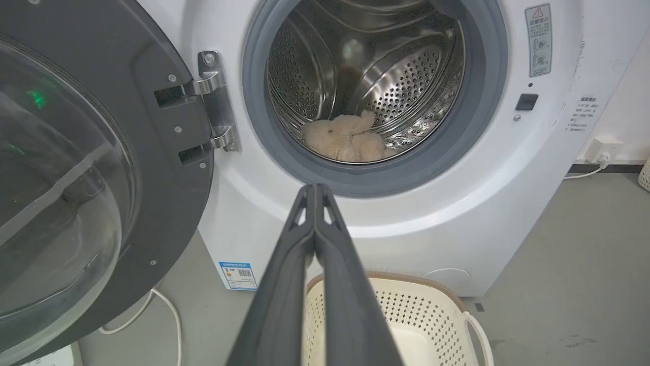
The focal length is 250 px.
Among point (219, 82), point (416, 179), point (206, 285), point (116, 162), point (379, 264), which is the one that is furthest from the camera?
point (206, 285)

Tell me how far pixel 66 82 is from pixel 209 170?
0.167 metres

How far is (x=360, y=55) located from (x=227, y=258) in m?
0.594

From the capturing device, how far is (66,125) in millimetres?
226

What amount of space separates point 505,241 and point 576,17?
1.176ft

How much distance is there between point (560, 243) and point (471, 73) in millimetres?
722

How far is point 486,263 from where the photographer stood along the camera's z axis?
48.6 cm

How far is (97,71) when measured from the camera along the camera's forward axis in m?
0.222

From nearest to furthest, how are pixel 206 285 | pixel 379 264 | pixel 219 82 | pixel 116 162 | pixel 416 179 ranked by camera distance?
pixel 116 162 < pixel 219 82 < pixel 416 179 < pixel 379 264 < pixel 206 285

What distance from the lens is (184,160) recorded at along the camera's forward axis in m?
0.317

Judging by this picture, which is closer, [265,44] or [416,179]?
[265,44]

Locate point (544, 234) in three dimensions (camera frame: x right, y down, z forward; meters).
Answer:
(0.697, 0.176, 0.736)

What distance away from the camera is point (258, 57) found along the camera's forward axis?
0.307 metres

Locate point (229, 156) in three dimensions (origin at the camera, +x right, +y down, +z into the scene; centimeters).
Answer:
(-14.4, -3.3, 39.5)

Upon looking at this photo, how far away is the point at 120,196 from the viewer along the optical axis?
274 millimetres

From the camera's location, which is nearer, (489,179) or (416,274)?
(489,179)

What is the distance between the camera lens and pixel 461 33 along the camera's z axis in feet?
1.025

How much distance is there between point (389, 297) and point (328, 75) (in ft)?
1.862

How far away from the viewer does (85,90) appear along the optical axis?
0.223 metres

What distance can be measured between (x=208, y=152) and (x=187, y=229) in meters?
0.117

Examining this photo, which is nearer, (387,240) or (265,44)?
(265,44)

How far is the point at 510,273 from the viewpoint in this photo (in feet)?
2.100

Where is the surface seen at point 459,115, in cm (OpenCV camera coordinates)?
(21.0, -9.3, 36.8)
